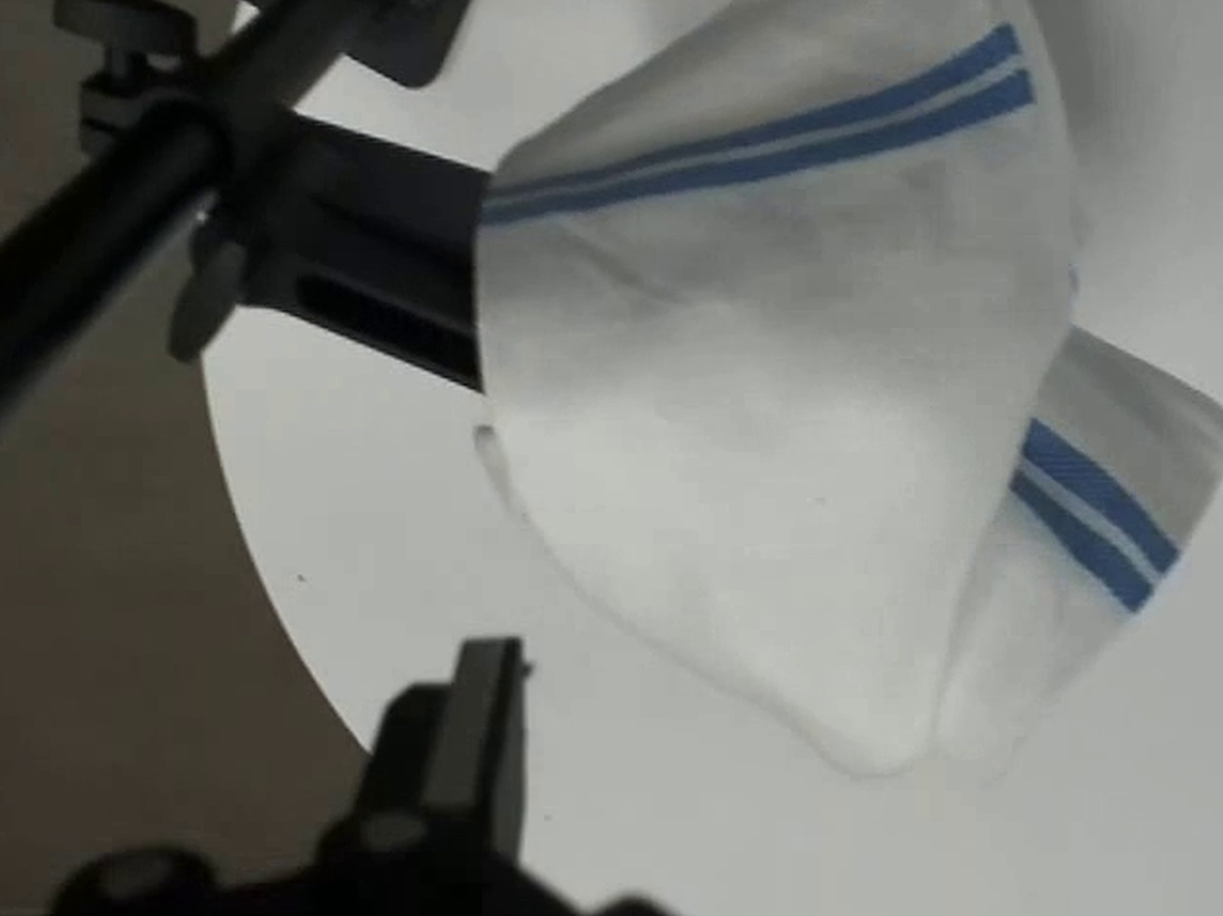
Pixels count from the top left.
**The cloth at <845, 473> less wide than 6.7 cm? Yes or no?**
No.

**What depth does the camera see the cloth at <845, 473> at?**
32.2 cm.

